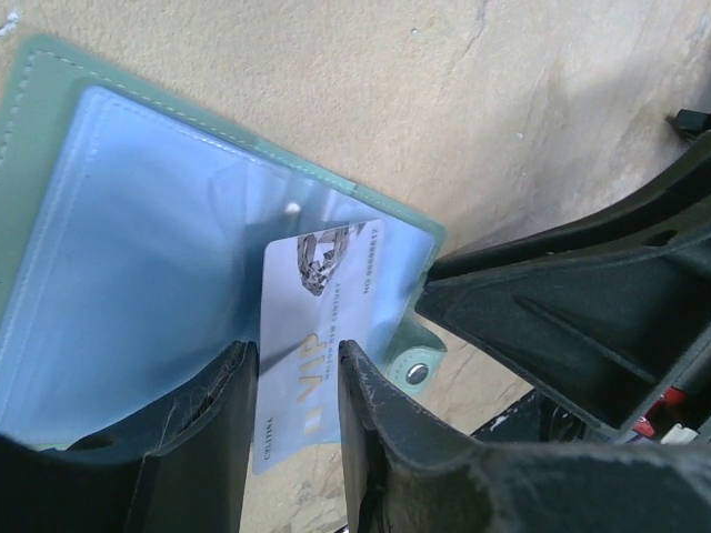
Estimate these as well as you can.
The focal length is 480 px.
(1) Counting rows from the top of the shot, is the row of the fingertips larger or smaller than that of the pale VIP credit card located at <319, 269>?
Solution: The row number is larger for the fingertips.
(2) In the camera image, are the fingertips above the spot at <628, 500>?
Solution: Yes.
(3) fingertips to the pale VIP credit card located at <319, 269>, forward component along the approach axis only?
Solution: About 2.4 cm along the axis.
